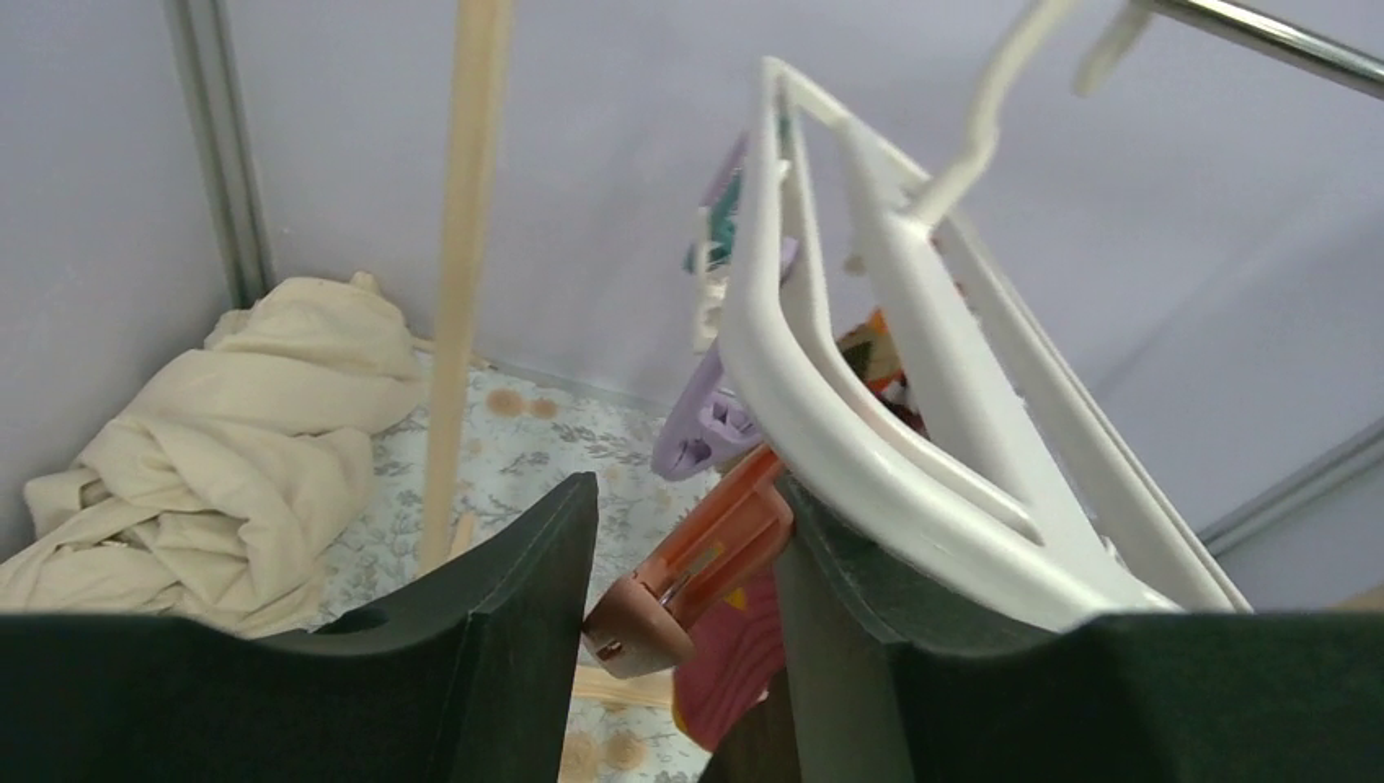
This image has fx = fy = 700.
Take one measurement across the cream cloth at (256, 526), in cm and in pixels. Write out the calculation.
True span ≈ 22.4 cm
Edge pixels: (140, 390), (320, 601)
Span in pixels = √((320 − 140)² + (601 − 390)²) = 277 px
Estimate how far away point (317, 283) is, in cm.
66.8
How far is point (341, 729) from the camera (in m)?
0.05
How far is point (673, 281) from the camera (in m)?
0.69
